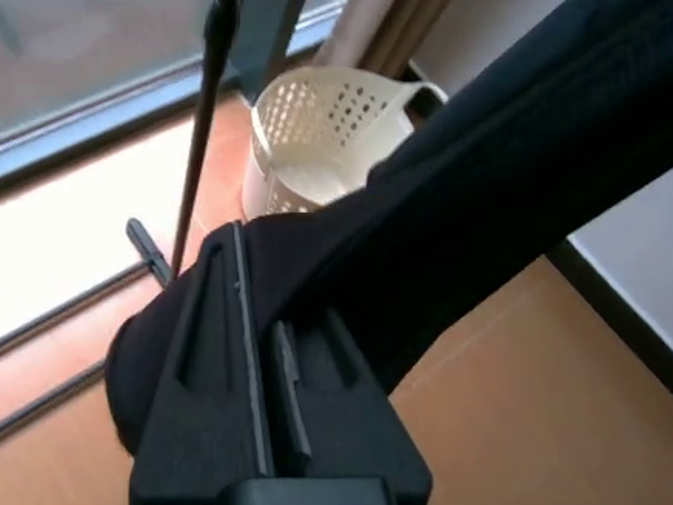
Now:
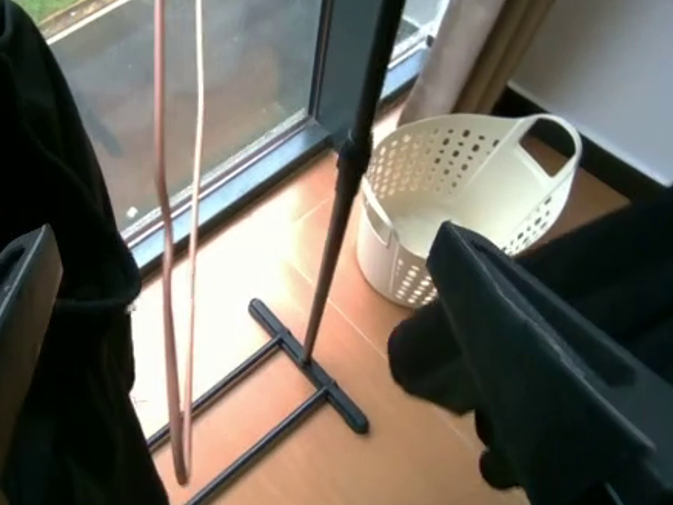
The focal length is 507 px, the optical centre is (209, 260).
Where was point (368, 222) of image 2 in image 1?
[253, 156]
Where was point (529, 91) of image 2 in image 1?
[425, 73]
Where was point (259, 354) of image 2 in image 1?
[126, 273]
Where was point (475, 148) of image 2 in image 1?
[365, 108]
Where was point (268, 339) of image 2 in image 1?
[140, 260]
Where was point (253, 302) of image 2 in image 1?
[131, 221]
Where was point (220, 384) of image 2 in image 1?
[81, 296]
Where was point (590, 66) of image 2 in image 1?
[478, 58]
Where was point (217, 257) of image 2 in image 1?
[104, 174]
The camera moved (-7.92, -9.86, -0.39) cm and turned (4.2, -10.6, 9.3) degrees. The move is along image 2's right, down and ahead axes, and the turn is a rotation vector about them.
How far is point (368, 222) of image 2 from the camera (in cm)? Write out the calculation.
Match in image 1: (253, 156)
Lens distortion: small
Without the rotation = (253, 156) rotated by (-4.2, 10.6, -9.3) degrees = (334, 178)
Disparity in y = 178 - 222 = -44 px
Pixels from centre = 178 - 260 = -82 px
Depth = (focal length * move down - pixels from centre * move ahead) / disparity = (507 * (-9.86) - (-82) * (-0.39)) / (-44) = (-4999.02 - 31.98) / (-44) = -5031 / (-44) = 114.3 cm
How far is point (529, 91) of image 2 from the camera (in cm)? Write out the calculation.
Match in image 1: (425, 73)
Lens distortion: small
Without the rotation = (425, 73) rotated by (-4.2, 10.6, -9.3) degrees = (504, 56)
Disparity in y = 56 - 91 = -35 px
Pixels from centre = 56 - 260 = -204 px
Depth = (focal length * move down - pixels from centre * move ahead) / disparity = (507 * (-9.86) - (-204) * (-0.39)) / (-35) = (-4999.02 - 79.56) / (-35) = -5078.58 / (-35) = 145.1 cm
